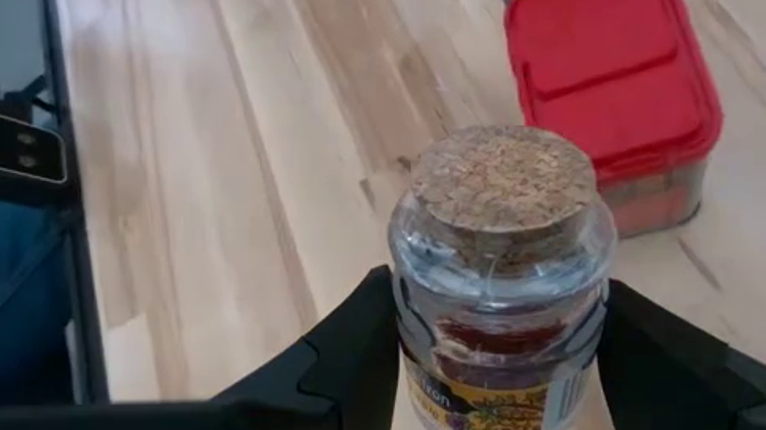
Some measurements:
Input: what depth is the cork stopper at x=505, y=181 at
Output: 0.081 m
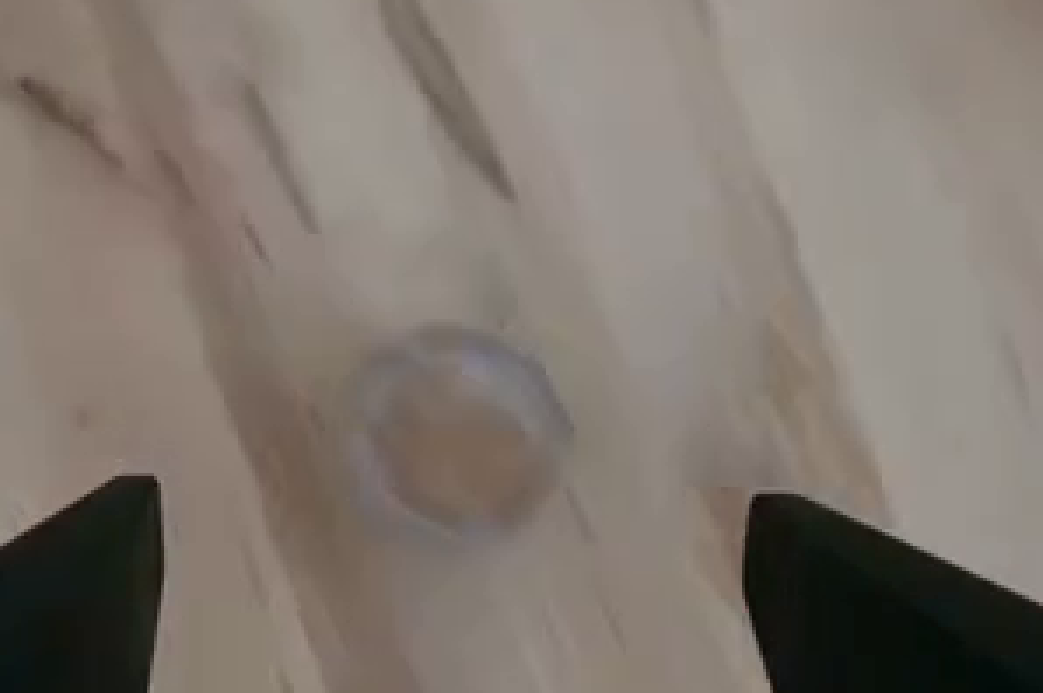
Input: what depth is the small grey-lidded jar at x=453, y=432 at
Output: 0.259 m
